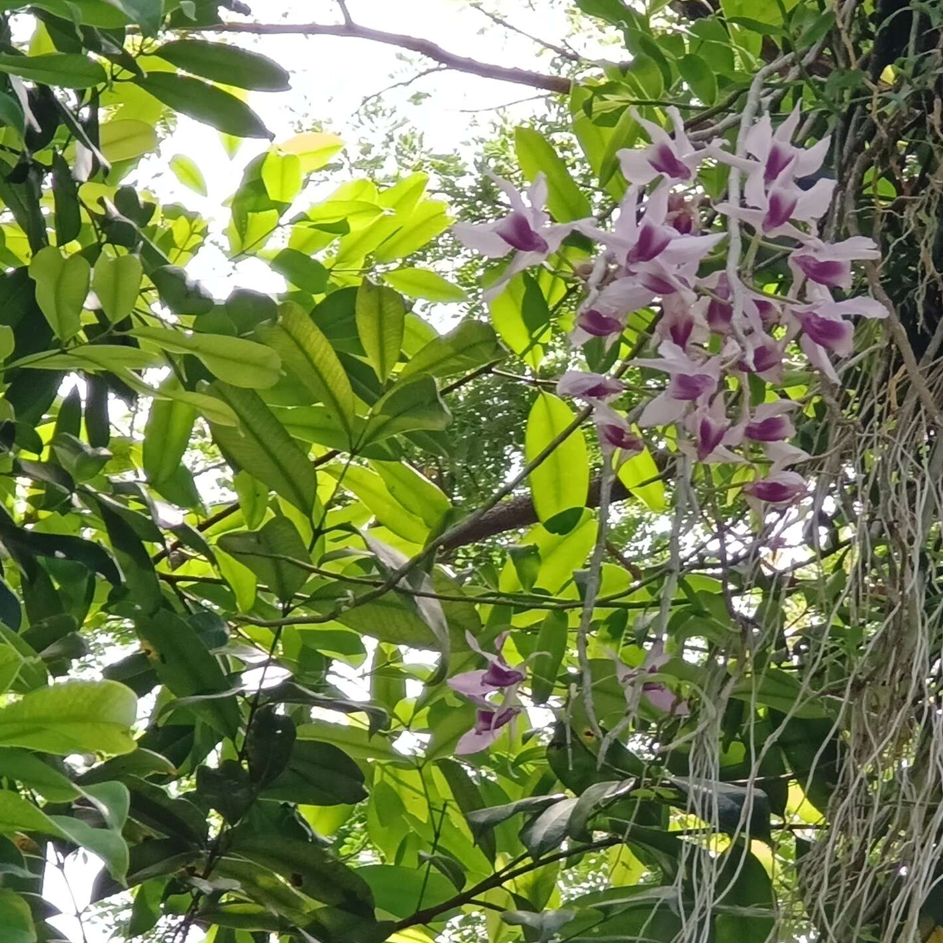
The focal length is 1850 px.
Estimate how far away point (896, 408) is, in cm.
110.0
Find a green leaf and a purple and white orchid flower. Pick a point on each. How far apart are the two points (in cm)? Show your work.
Green leaf: pixel (220, 354), depth ~ 104.6 cm
Purple and white orchid flower: pixel (650, 234), depth ~ 92.6 cm
Difference in the image plane ~ 24.8 cm
Depth difference = 104.6 - 92.6 = 12.0 cm
Distance = sqrt(difference in the image plane**2 + depth difference**2) = sqrt(24.8**2 + 12.0**2) = 27.6 cm
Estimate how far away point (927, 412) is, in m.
1.068
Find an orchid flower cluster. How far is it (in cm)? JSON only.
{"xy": [702, 299], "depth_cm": 97.8}
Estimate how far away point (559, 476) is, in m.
1.241
